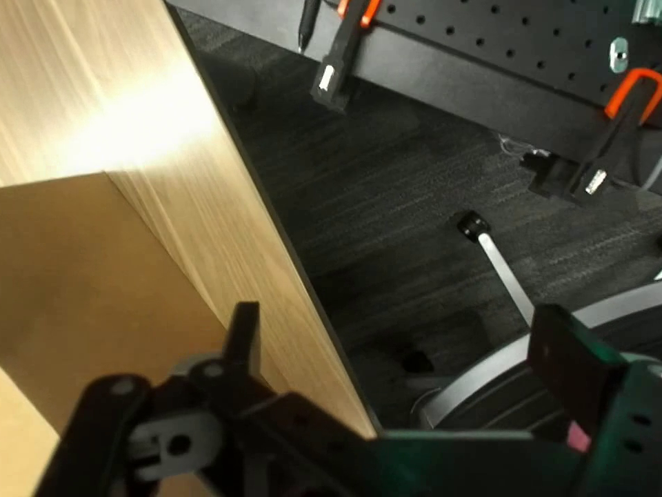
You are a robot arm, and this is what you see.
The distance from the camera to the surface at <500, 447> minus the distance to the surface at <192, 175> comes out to -446 mm.
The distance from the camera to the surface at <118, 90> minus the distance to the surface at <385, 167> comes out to -707 mm.
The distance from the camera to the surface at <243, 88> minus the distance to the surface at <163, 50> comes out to 654 mm.
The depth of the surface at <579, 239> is 1208 mm.
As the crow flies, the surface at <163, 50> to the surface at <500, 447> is 525 mm.
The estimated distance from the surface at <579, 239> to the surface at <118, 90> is 1059 mm.
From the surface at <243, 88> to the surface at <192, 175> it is 694 mm.
